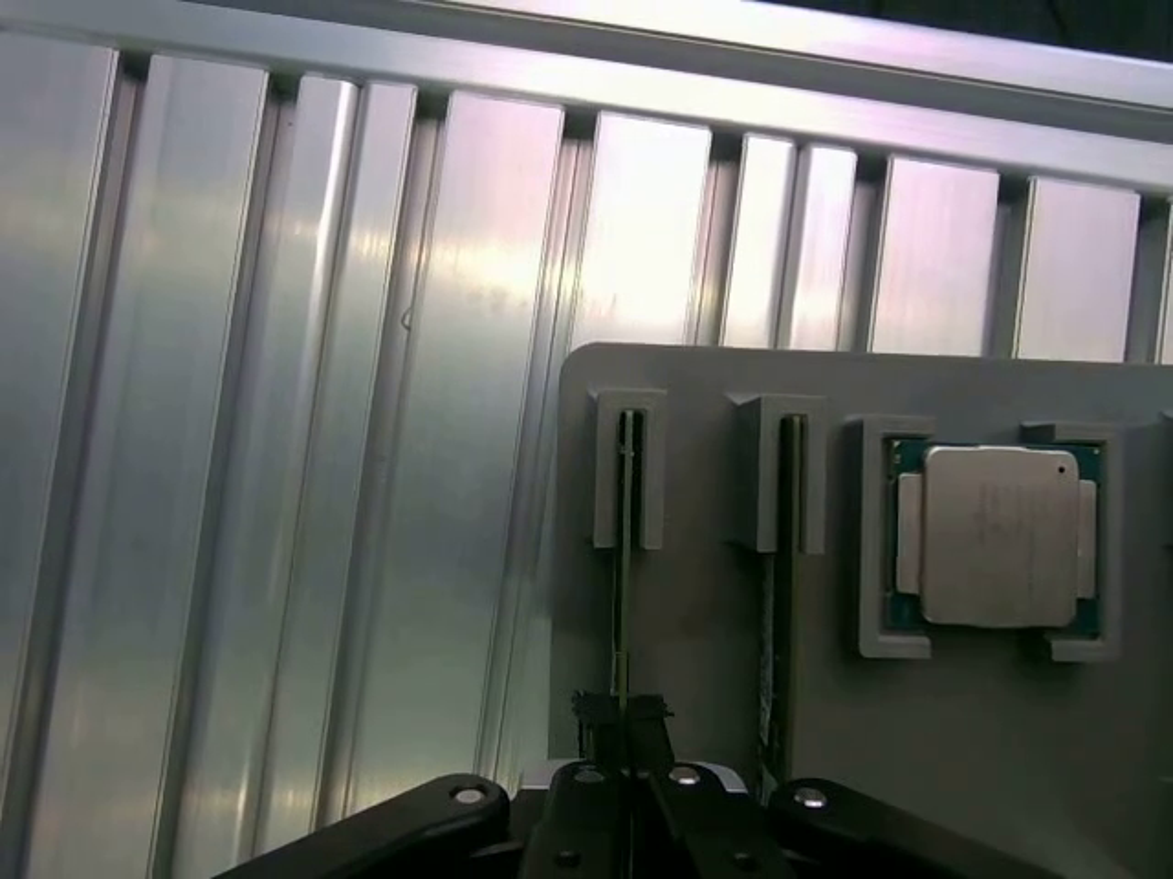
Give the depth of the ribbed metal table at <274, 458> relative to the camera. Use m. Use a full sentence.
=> In camera coordinates, the ribbed metal table at <274, 458> has a depth of 0.186 m.
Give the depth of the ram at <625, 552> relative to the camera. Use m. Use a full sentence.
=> In camera coordinates, the ram at <625, 552> has a depth of 0.163 m.
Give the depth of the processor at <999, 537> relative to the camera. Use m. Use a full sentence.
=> In camera coordinates, the processor at <999, 537> has a depth of 0.172 m.
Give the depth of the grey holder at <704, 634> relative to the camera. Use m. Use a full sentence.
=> In camera coordinates, the grey holder at <704, 634> has a depth of 0.182 m.
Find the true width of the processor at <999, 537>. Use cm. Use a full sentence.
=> The true width of the processor at <999, 537> is 5.1 cm.
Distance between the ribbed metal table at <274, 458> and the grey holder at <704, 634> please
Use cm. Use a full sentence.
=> The segment joining the ribbed metal table at <274, 458> and the grey holder at <704, 634> has a length of 11.9 cm.
